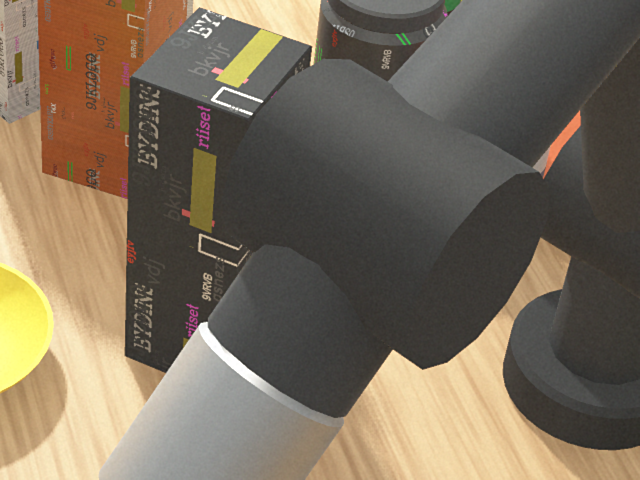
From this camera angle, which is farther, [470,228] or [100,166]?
[100,166]

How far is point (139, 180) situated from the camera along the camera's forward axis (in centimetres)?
83.2

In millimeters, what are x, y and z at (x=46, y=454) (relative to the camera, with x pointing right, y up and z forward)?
(-149, -117, 866)

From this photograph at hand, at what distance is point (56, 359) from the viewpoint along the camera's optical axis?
91.9cm

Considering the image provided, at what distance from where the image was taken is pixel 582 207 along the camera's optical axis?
828mm

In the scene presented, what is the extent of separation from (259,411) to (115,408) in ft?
1.18

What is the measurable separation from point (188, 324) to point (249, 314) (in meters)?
0.33

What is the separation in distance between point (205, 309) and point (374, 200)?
1.154ft

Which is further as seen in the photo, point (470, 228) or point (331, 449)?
point (331, 449)

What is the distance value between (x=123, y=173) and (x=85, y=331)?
12.4 centimetres

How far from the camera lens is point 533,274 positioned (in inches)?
39.86

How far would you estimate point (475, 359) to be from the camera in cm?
95.1

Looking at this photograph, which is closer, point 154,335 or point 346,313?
point 346,313

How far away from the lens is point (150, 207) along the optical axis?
84.1 centimetres

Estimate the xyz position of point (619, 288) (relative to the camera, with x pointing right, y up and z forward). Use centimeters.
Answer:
(16.0, -2.6, 85.0)

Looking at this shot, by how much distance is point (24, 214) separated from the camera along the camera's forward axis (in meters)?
1.01

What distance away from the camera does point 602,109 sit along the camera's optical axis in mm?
735
